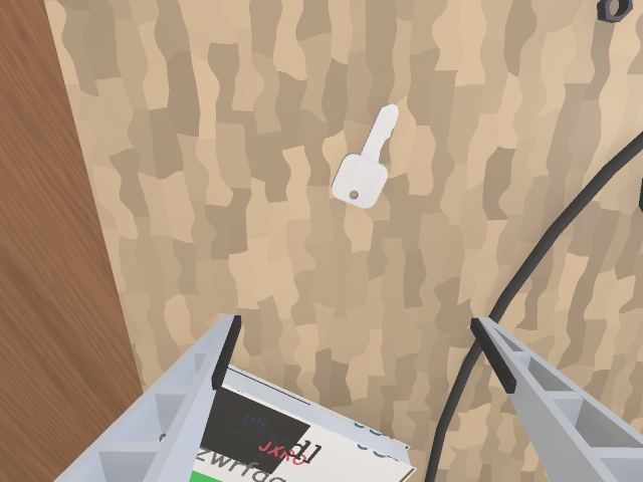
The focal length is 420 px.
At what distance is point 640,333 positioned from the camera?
216 millimetres

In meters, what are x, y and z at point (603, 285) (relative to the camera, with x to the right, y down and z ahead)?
(0.137, 0.022, 0.204)

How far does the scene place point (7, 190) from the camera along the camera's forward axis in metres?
0.176

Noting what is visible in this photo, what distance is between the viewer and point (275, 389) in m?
0.220

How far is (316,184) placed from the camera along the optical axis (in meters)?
0.179

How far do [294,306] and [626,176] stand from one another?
0.521 ft

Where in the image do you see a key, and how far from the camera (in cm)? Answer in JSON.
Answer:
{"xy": [366, 164], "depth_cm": 17.3}

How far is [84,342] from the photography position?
0.679 feet

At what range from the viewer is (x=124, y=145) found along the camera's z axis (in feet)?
0.555

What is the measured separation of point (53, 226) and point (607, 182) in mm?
239

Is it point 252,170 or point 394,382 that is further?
point 394,382

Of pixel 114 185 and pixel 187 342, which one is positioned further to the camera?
pixel 187 342

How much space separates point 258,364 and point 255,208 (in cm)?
8.4

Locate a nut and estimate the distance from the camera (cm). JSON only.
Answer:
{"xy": [619, 14], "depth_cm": 15.4}

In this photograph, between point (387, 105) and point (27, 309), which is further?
point (27, 309)

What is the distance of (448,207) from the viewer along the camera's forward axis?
0.607 feet

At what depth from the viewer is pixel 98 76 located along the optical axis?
159 mm

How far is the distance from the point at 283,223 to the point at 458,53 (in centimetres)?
9.7

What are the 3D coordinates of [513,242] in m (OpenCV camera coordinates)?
(0.089, 0.001, 0.193)
